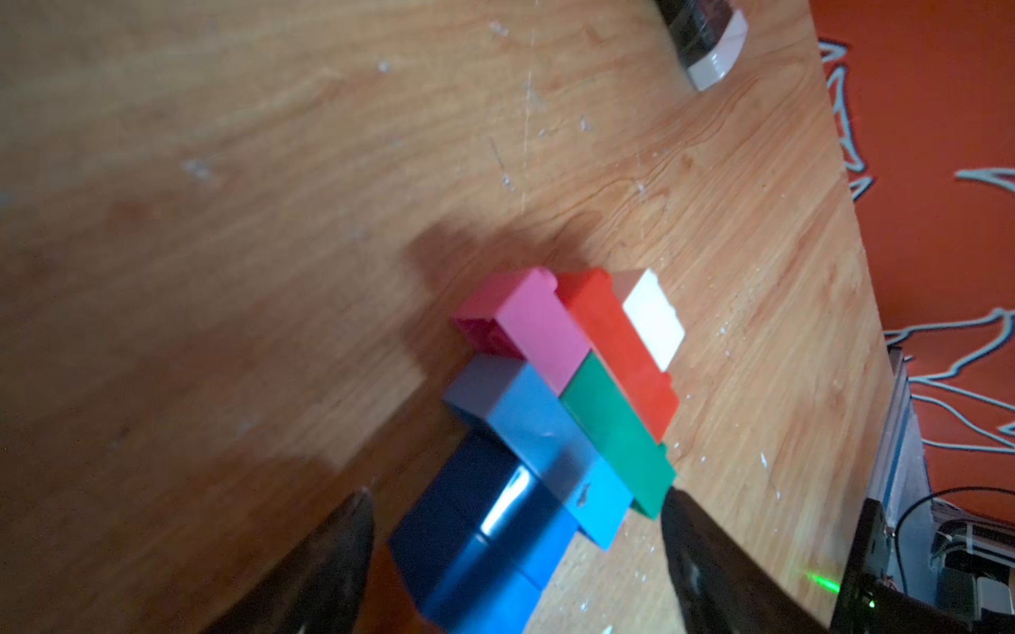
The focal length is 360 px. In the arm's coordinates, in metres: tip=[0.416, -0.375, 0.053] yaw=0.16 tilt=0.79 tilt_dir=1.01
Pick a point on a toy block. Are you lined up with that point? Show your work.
Toy block: at (572, 373)
Going straight down, the gripper lands at: (513, 507)
Offset right in the image ≈ 0.020 m
Offset up in the image ≈ 0.032 m
Image right, in the arm's axes = (cos(yaw), sin(yaw)) = (cos(0.16), sin(0.16)) = (0.987, 0.159)
Image up, in the arm's axes = (-sin(yaw), cos(yaw)) = (-0.159, 0.987)
Move = offset right × image right + offset up × image up = 0.020 × (0.987, 0.159) + 0.032 × (-0.159, 0.987) = (0.015, 0.035) m
New position = tip + move = (0.416, -0.375) + (0.015, 0.035) = (0.431, -0.340) m
Distance to move = √(0.015² + 0.035²) = 0.038 m
Lined up (within 0.02 m)? 0.038 ≥ 0.02, so no
